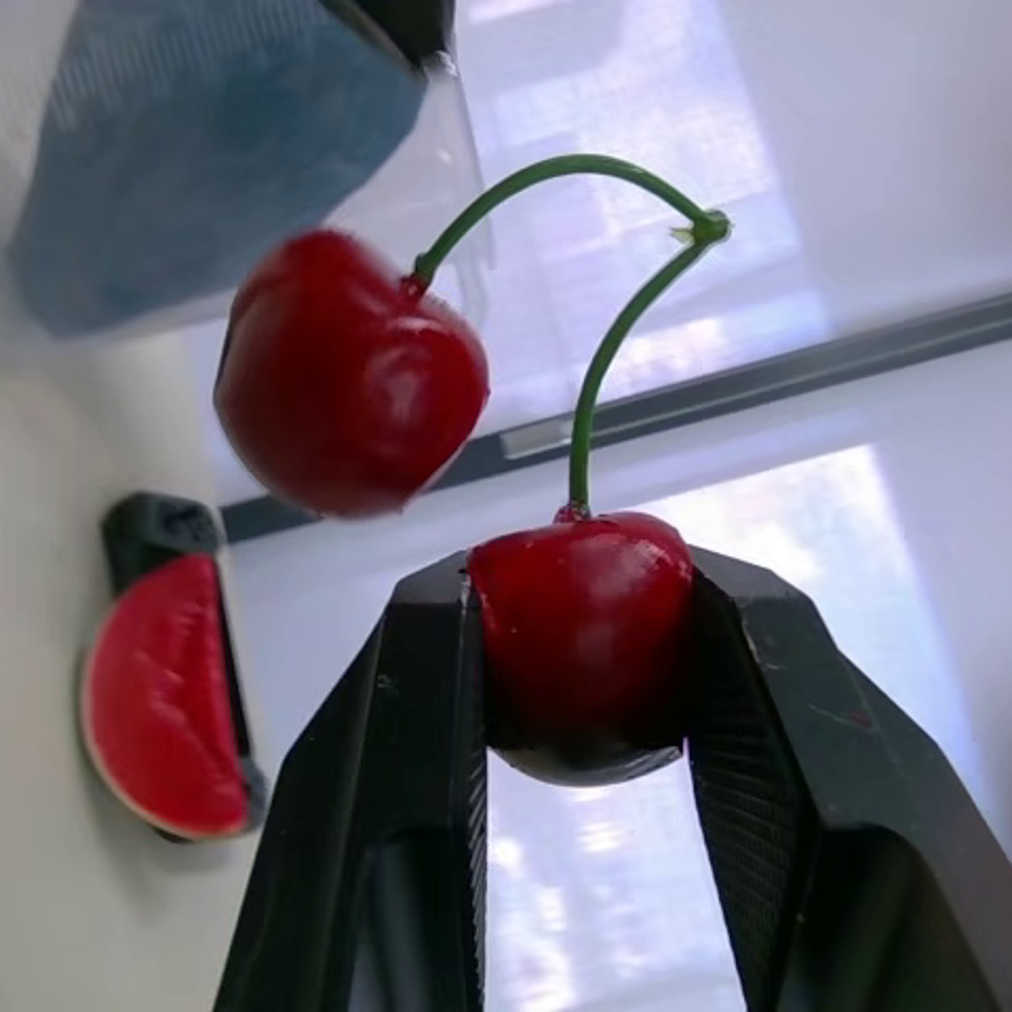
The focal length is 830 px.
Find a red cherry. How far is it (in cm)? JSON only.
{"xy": [353, 388], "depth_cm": 8.9}
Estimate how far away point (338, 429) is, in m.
0.089
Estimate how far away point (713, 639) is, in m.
0.082
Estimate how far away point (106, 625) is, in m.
0.406
